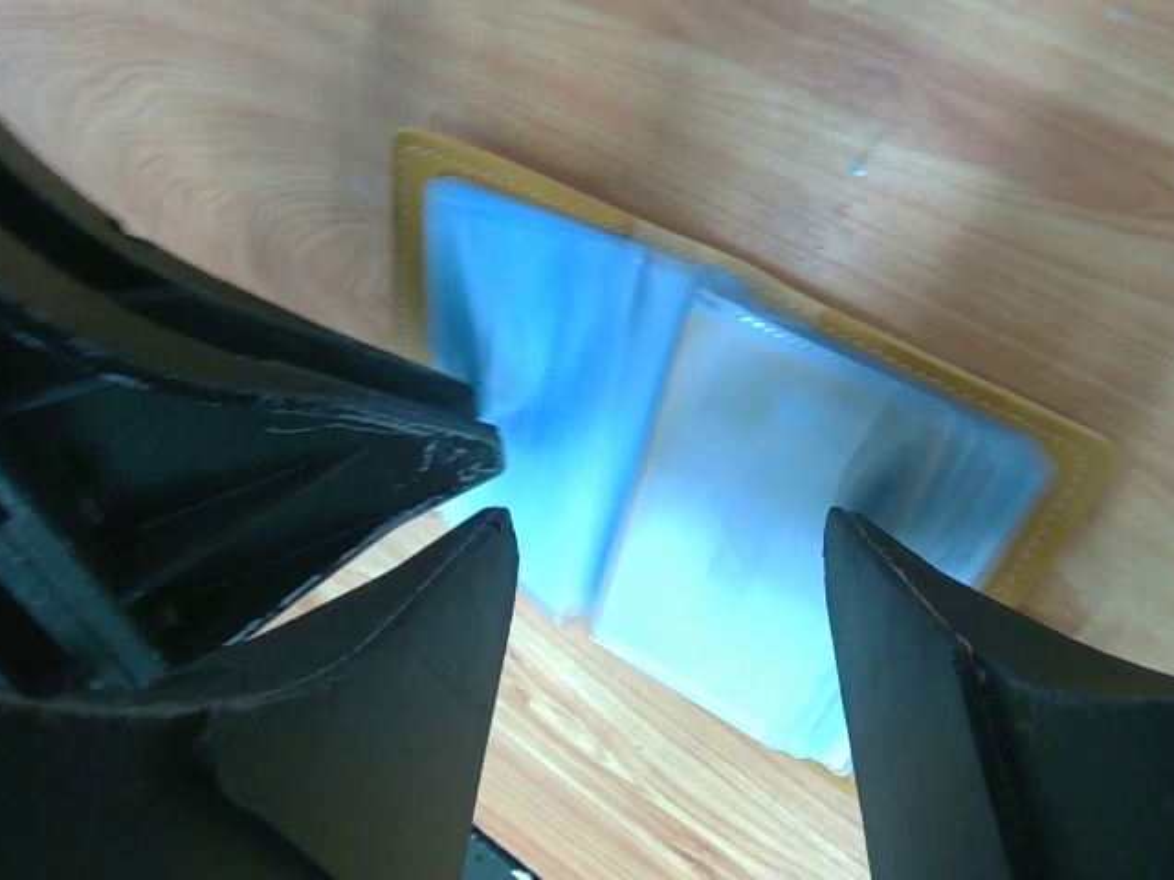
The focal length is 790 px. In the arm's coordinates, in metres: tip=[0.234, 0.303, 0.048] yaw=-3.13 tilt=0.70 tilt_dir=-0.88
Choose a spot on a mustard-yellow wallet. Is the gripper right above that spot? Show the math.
Mustard-yellow wallet: at (707, 411)
Spot straight below the gripper: (697, 483)
Gap right in the picture ≈ 0.002 m
Gap up in the picture ≈ 0.017 m
Picture right, in the arm's axes = (cos(yaw), sin(yaw)) = (cos(-3.13), sin(-3.13)) = (-1.000, -0.012)
Picture up, in the arm's axes = (-sin(yaw), cos(yaw)) = (0.012, -1.000)
Move = gap right × picture right + gap up × picture up = 0.002 × (-1.000, -0.012) + 0.017 × (0.012, -1.000) = (-0.002, -0.017) m
New position = tip + move = (0.234, 0.303) + (-0.002, -0.017) = (0.232, 0.286) m
Distance to move = √((-0.002)² + (-0.017)²) = 0.017 m
Lined up (within 0.02 m)? 0.017 < 0.02, so yes
